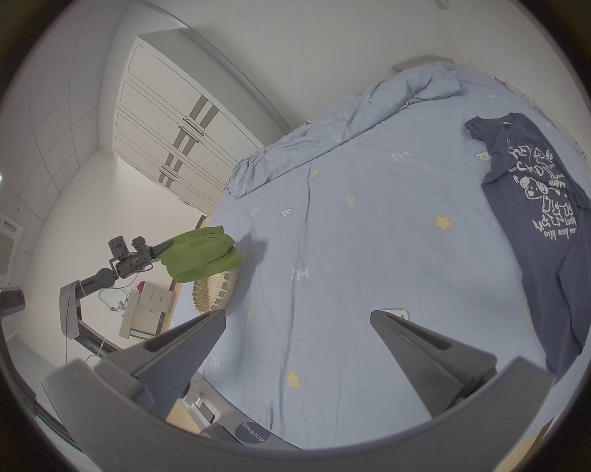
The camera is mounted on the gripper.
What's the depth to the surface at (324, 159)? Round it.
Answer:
Looks like 23 in.
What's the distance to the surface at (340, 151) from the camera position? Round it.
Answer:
22 in from the camera.
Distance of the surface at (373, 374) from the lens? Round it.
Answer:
Approximately 7 in.
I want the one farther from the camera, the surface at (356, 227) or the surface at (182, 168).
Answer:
That would be the surface at (182, 168).
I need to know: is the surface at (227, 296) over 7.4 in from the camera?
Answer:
yes
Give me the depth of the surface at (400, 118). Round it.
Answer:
Roughly 17 in from the viewpoint.
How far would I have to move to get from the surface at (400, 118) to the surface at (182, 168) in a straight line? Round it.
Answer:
Somewhere around 79 in.
